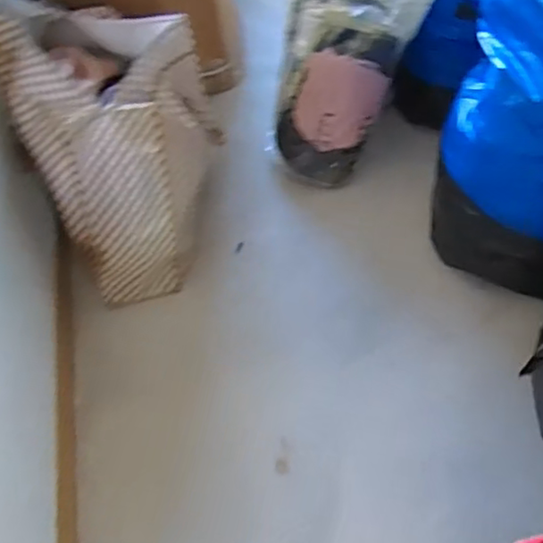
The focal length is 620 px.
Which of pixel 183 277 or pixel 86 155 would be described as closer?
pixel 86 155

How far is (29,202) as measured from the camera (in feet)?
5.496

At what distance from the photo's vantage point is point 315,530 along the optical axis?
1405mm

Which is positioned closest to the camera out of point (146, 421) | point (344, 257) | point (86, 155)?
point (86, 155)

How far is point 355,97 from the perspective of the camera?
170.7 cm

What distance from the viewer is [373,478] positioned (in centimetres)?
142.9

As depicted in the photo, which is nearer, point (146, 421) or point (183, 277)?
point (146, 421)

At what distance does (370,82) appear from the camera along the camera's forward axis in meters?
1.702

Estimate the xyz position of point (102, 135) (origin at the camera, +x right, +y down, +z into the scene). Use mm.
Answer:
(-369, -301, 1413)

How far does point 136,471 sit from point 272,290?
1.852 feet

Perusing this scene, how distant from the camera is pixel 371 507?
55.49 inches

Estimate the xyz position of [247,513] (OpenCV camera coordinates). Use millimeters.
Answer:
(-49, 541, 1424)

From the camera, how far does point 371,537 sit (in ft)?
4.570

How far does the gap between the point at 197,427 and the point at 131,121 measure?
73.2 cm

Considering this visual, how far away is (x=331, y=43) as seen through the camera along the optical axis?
159.7 cm

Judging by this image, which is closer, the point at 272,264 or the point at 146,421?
the point at 146,421

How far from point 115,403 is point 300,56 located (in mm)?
1022

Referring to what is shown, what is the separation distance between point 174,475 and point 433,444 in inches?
23.94

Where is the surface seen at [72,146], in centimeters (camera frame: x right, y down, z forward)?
(-42.7, -27.3, 139.8)

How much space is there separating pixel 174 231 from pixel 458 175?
0.738 m

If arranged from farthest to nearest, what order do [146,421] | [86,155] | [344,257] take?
1. [344,257]
2. [146,421]
3. [86,155]

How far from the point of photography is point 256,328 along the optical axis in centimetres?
165.5

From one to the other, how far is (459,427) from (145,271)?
88.3cm
